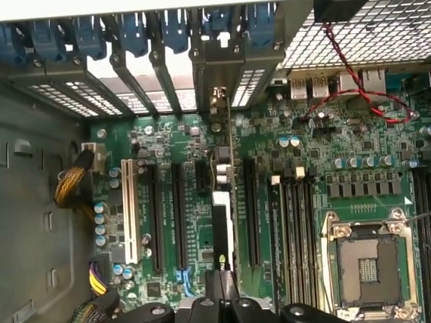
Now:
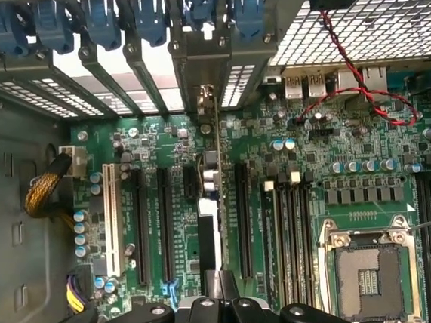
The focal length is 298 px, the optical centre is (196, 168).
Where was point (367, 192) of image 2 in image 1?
[367, 186]
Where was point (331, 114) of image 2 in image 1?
[333, 113]
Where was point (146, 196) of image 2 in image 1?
[161, 190]
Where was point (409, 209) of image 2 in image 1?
[406, 202]
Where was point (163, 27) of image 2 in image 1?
[185, 37]
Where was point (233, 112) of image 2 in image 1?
[242, 112]
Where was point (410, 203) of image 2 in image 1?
[408, 196]
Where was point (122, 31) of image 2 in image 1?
[149, 40]
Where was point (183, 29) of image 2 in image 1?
[202, 37]
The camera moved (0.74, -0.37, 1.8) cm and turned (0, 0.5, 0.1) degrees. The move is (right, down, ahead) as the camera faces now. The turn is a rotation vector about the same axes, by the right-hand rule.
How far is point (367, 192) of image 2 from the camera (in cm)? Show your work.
Same point in image 1: (367, 186)
Lens distortion: small
Corrected for the turn = (367, 186) rotated by (0, -0.5, -0.1) degrees = (364, 186)
Disparity in y = 186 - 192 = -6 px, too small to triangulate
Depth ≈ 22.9 cm
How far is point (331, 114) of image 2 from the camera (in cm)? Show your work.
Same point in image 1: (333, 113)
Lens distortion: small
Corrected for the turn = (333, 113) rotated by (0, -0.5, -0.1) degrees = (330, 113)
Disparity in x = 330 - 331 = -1 px, too small to triangulate
Depth ≈ 23.8 cm
